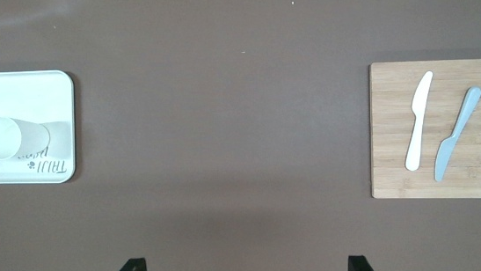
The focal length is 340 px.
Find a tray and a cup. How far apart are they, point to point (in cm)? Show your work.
Tray: at (34, 97), depth ≈ 67.0 cm
Cup: at (13, 137), depth ≈ 59.2 cm
Difference across the image ≈ 8.3 cm
Depth difference = 67.0 - 59.2 = 7.8 cm
Distance = √(difference across the image² + depth difference²) = √(8.3² + 7.8²) = 11.4 cm
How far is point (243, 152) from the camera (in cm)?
63.4
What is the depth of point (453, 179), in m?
0.583
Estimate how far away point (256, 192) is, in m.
0.631
